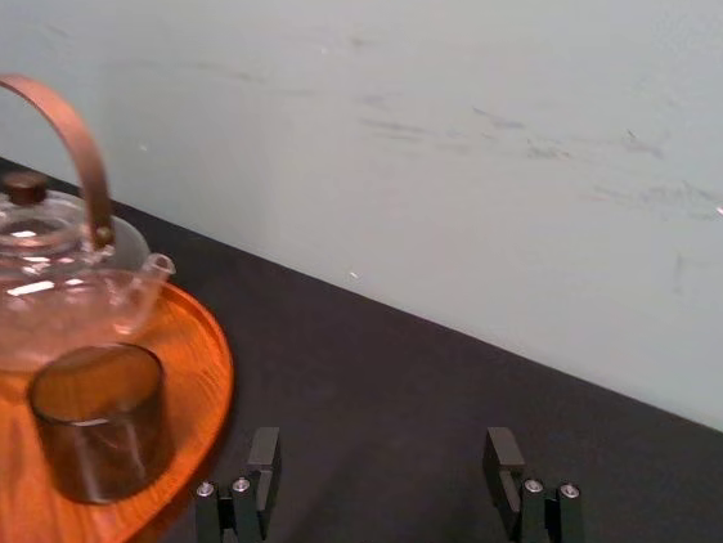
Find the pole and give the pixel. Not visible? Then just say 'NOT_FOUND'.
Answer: NOT_FOUND
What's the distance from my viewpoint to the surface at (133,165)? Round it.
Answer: 62 cm.
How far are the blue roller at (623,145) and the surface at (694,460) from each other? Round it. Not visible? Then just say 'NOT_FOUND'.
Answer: NOT_FOUND
